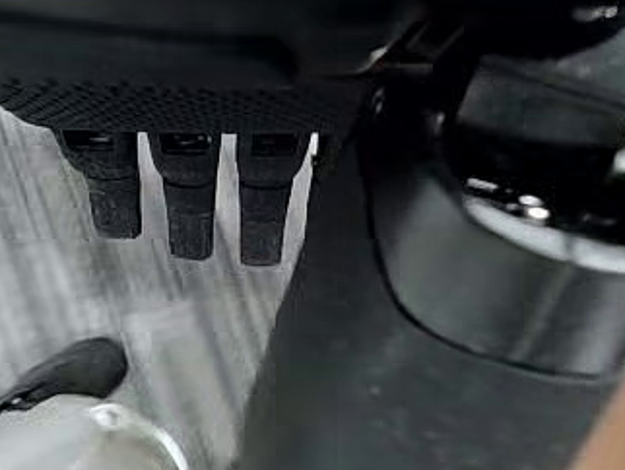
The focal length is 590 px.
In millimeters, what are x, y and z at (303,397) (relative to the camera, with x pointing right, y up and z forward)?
(-1, -22, 80)

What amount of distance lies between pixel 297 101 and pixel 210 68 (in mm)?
13

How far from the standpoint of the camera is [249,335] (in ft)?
2.30

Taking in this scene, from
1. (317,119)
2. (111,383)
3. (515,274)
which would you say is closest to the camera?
(515,274)

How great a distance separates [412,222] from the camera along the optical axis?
6.2cm

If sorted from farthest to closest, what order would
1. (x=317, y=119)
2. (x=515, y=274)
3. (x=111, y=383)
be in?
1. (x=111, y=383)
2. (x=317, y=119)
3. (x=515, y=274)

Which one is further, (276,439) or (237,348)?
(237,348)

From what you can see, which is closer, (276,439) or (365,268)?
(365,268)

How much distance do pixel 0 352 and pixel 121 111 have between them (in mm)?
585

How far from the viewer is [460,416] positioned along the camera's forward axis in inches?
2.74

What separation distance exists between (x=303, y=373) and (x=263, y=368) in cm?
1.1

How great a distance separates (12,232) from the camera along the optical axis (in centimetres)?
59.0

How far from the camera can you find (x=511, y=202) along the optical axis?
0.200ft

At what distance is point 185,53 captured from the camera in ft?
0.22

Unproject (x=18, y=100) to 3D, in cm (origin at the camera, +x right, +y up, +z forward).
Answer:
(-4.6, 2.1, 8.6)

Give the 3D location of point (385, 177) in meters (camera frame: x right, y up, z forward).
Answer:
(0.008, 0.006, 0.065)

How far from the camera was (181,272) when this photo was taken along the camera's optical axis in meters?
0.67

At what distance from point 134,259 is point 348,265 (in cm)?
61.3

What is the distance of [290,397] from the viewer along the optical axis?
0.270 ft

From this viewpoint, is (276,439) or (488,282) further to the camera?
(276,439)

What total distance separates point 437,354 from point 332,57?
35 mm

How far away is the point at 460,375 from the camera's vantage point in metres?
0.07

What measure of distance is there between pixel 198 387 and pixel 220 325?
75mm
